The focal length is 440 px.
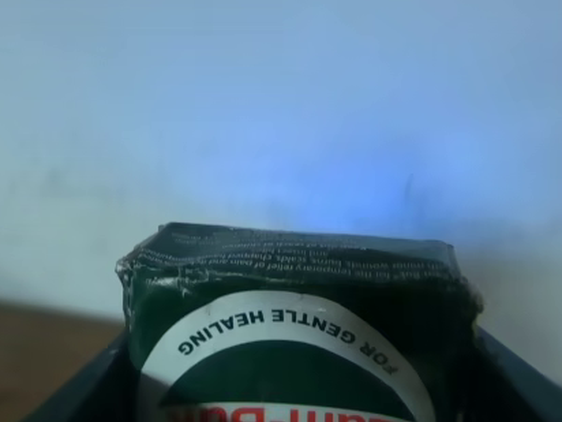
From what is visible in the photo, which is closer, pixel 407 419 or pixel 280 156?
pixel 407 419

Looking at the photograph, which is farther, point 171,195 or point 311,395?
point 171,195

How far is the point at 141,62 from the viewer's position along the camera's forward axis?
18.2 cm

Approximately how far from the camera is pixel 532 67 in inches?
5.91

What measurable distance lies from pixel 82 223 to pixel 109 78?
0.361 feet

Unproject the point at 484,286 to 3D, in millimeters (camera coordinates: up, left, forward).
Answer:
(-38, -105, 228)

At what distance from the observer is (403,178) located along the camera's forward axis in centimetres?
19.3

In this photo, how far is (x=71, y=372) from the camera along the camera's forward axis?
33.6 cm

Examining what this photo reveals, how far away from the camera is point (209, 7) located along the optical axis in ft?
0.525

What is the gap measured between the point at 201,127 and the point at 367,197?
8.3 cm

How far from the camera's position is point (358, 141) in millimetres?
186

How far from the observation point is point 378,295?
0.231ft

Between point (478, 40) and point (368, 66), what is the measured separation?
0.123 ft

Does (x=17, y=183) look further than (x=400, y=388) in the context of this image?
Yes

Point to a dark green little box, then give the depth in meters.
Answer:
[296,295], 0.072 meters

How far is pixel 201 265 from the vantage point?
0.076 m

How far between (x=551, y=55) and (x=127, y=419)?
16.3cm

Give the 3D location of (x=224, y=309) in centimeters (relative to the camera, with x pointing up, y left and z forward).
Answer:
(-1.6, 0.9, 7.4)
